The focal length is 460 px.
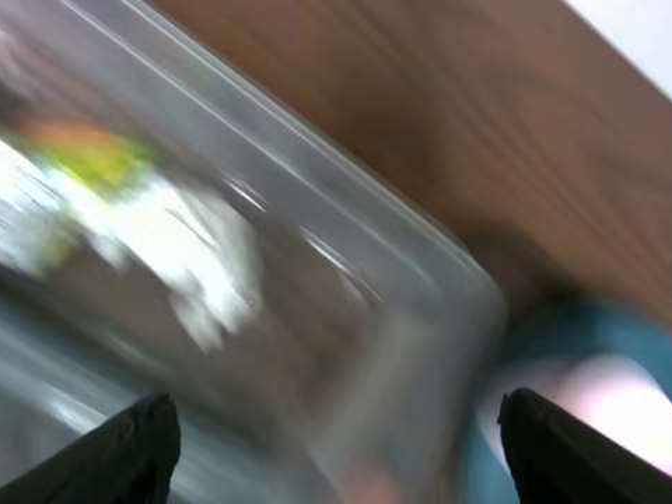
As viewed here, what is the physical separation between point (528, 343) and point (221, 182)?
0.208m

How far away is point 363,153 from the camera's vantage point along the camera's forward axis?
0.298m

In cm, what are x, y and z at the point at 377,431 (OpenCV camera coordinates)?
(2.5, 10.8, 27.3)

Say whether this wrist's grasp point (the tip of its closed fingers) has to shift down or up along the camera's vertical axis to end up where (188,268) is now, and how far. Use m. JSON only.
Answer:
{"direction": "up", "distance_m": 0.025}

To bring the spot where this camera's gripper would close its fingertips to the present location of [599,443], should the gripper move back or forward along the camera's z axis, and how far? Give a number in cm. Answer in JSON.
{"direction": "back", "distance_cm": 2.7}

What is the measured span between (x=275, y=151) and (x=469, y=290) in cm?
10.7

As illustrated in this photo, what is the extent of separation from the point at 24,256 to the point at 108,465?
0.205 m

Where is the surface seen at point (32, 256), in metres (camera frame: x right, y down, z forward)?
(-0.155, 0.003, 0.230)

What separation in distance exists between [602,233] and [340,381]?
0.237m

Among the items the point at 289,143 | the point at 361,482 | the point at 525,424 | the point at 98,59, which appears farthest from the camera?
the point at 361,482

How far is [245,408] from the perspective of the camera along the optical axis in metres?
0.252

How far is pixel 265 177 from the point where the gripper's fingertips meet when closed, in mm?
168

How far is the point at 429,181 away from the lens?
0.310 meters

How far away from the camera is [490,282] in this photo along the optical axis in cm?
31.1

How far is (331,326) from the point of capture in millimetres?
273

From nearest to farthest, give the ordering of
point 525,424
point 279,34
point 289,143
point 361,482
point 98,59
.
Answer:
point 525,424 → point 289,143 → point 98,59 → point 361,482 → point 279,34

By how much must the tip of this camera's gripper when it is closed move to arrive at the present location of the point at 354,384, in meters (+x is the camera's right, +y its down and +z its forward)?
(0.012, 0.045, 0.177)

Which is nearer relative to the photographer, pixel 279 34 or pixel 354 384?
pixel 354 384

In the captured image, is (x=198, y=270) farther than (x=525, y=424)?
Yes

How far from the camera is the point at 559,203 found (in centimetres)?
34.0

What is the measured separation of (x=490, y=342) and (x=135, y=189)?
0.785 feet

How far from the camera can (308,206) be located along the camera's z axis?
0.243 m

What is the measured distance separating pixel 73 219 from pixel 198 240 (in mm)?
62

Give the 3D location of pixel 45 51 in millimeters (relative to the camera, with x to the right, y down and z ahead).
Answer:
(-158, -109, 245)

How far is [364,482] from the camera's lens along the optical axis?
267 mm

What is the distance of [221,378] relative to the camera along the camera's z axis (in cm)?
25.1

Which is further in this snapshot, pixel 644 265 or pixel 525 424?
pixel 644 265
